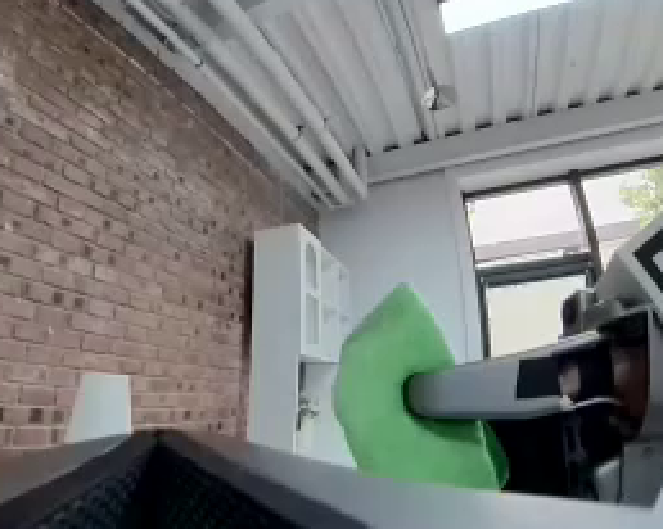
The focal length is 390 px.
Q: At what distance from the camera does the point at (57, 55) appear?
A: I'd estimate 101 centimeters.
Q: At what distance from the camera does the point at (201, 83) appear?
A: I'd estimate 188 centimeters.
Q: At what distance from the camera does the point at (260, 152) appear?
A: I'd estimate 257 centimeters.
